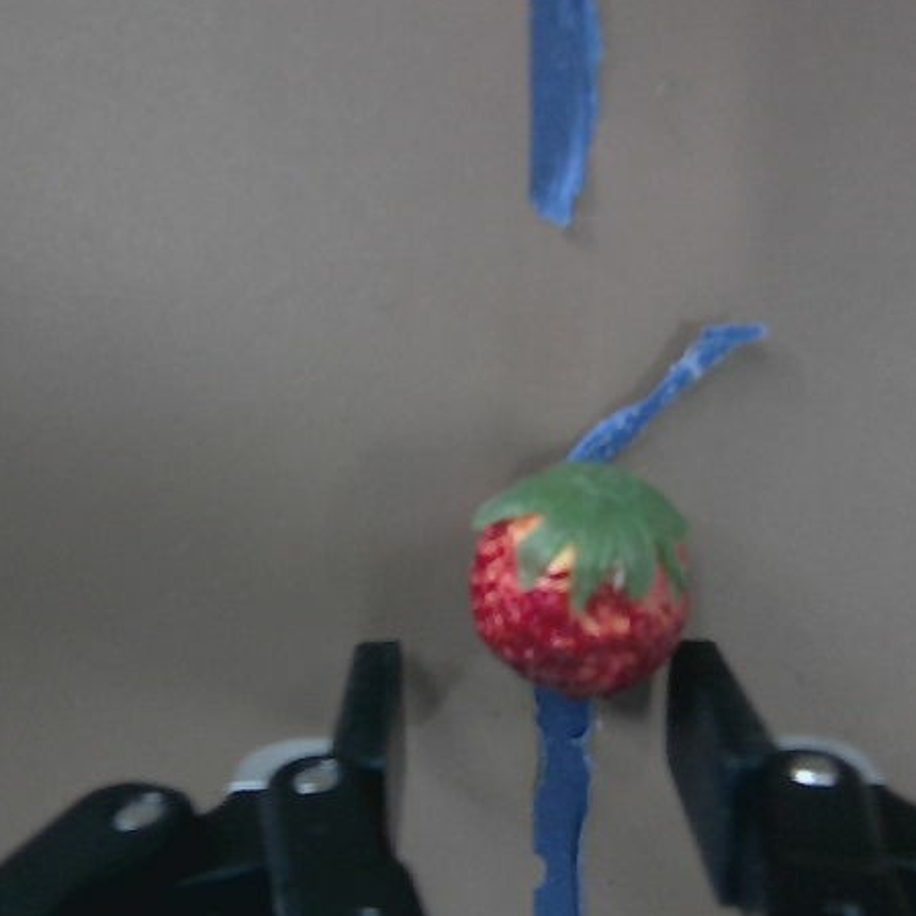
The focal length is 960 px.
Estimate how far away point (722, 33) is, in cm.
12.8
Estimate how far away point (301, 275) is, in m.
0.135
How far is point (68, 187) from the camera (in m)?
0.130
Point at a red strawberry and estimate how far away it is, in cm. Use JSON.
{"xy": [577, 575], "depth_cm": 12.3}
